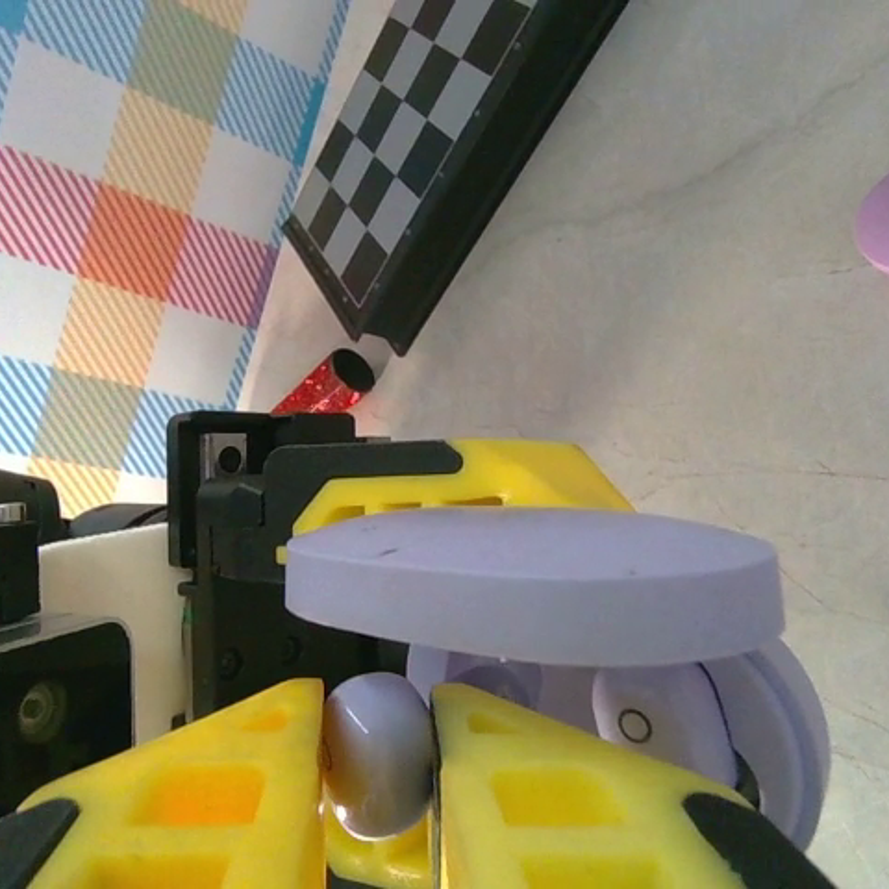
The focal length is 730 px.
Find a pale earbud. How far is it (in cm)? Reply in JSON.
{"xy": [658, 712], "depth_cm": 8.8}
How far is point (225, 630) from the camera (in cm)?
14.7
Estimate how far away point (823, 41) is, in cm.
30.6
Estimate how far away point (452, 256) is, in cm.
46.6
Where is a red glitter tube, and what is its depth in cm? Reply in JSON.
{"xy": [341, 380], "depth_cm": 50.7}
